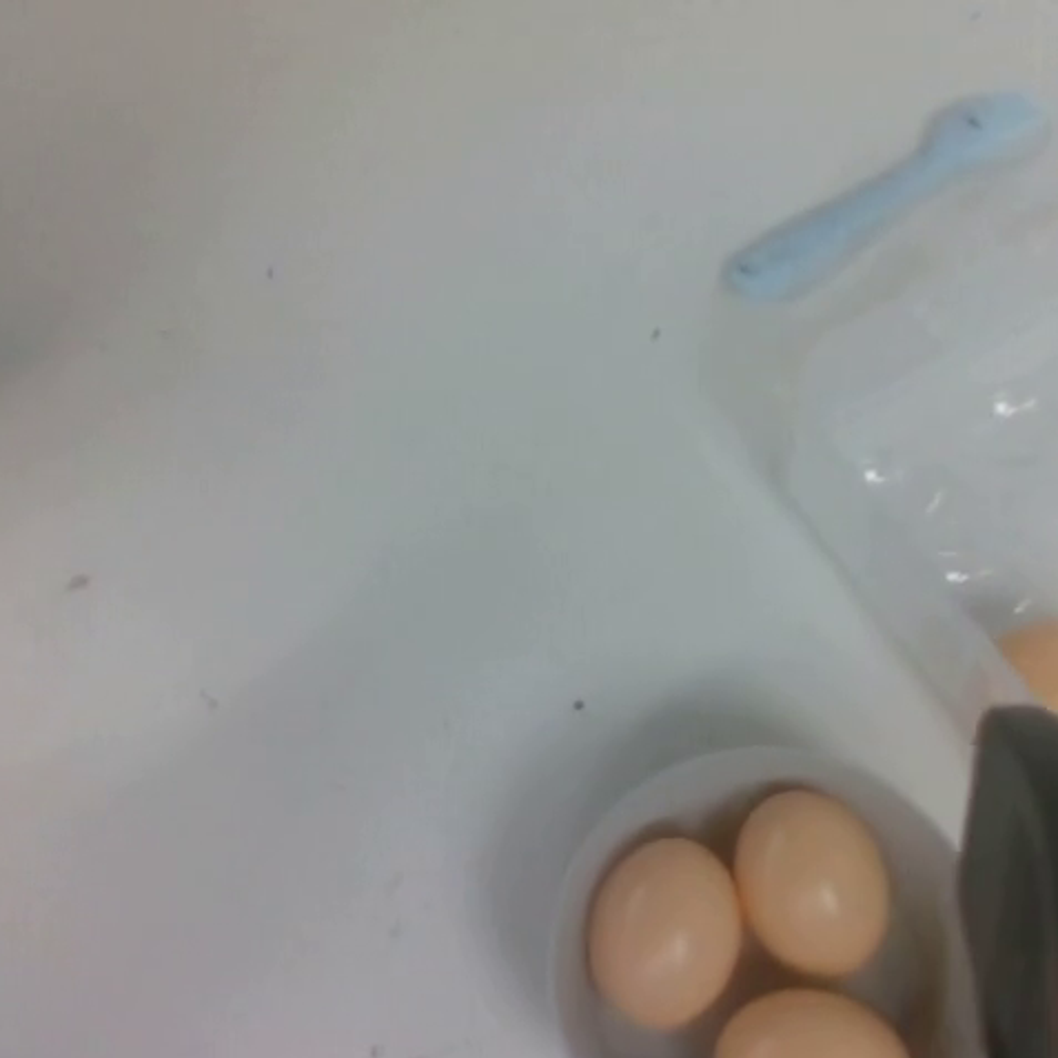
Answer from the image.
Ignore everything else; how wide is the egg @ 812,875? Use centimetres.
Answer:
About 4.2 cm, judging by the image.
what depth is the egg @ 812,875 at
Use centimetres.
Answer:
About 37.4 cm.
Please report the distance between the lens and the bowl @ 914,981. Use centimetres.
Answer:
Roughly 38.3 cm from the viewpoint.
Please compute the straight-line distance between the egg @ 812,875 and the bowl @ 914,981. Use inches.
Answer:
Straight line: 1.8 in.
